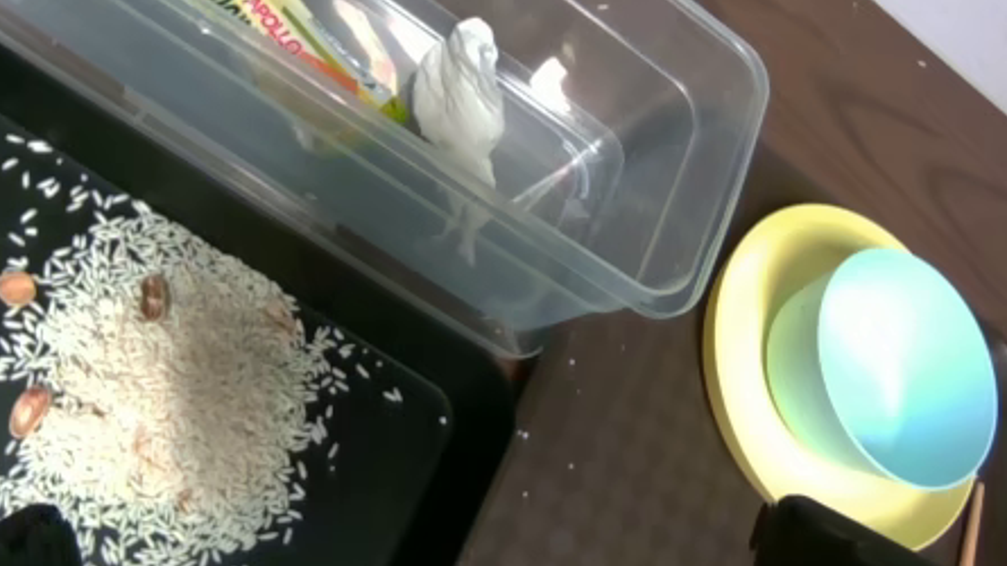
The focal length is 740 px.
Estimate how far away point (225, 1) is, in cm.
33.3
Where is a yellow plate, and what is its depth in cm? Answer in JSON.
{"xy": [799, 243], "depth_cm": 42.4}
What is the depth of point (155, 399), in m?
0.285
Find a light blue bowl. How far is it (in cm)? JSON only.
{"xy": [881, 367], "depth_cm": 40.6}
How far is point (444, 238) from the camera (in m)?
0.301
